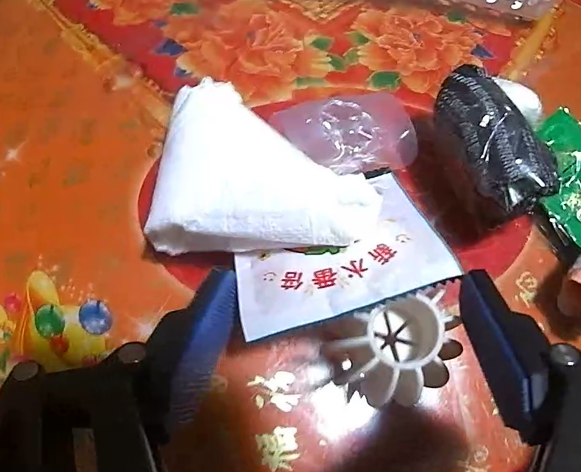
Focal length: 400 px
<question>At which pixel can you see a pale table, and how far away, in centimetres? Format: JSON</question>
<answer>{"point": null, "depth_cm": null}</answer>
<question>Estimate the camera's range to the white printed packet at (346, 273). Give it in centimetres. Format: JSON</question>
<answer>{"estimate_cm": 11.4}</answer>
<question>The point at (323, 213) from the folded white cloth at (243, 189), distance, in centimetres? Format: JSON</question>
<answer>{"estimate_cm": 2.7}</answer>
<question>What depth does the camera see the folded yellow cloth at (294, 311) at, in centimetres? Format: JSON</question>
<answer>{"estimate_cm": null}</answer>
